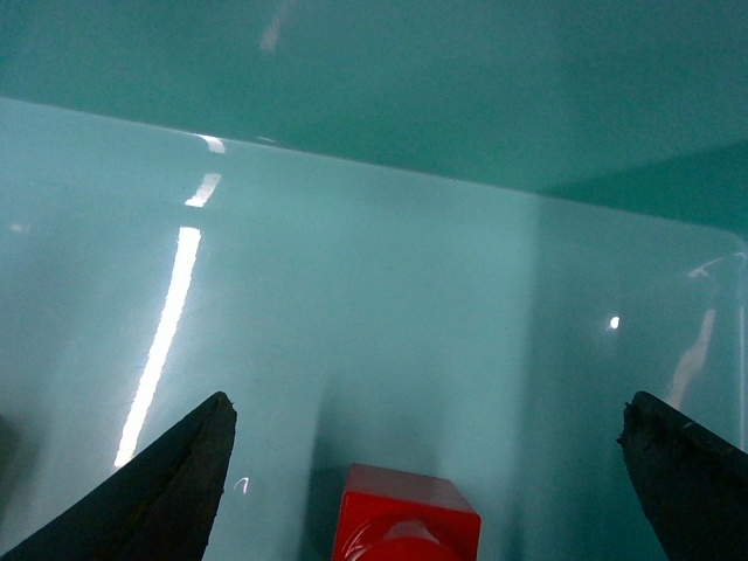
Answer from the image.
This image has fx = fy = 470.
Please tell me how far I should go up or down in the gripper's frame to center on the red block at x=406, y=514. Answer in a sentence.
Looking through the wrist camera, the vertical separation between the gripper's forward line and the red block at x=406, y=514 is 20 mm down.
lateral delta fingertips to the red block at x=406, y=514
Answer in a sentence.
Seen from the wrist camera, the red block at x=406, y=514 is offset from the fingertips by 3 mm to the left.
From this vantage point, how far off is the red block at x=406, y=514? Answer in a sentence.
The distance between the camera and the red block at x=406, y=514 comes out to 100 mm.
